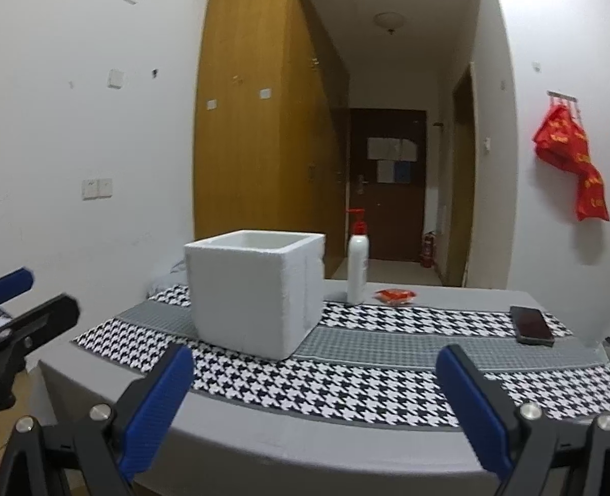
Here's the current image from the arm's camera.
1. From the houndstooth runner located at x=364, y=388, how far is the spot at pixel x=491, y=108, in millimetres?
As the crow flies, the houndstooth runner located at x=364, y=388 to the spot at pixel x=491, y=108 is 1957mm.
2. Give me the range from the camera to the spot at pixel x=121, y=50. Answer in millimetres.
The spot at pixel x=121, y=50 is at a depth of 1087mm.
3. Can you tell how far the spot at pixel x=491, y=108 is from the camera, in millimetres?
The estimated depth of the spot at pixel x=491, y=108 from the camera is 1573mm.
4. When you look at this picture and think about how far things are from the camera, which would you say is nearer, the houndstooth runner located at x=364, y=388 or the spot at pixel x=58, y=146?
Out of the houndstooth runner located at x=364, y=388 and the spot at pixel x=58, y=146, closest to the camera is the houndstooth runner located at x=364, y=388.
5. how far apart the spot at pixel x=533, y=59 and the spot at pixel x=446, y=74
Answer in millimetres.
In the real scene, the spot at pixel x=533, y=59 and the spot at pixel x=446, y=74 are separated by 2057mm, point to point.
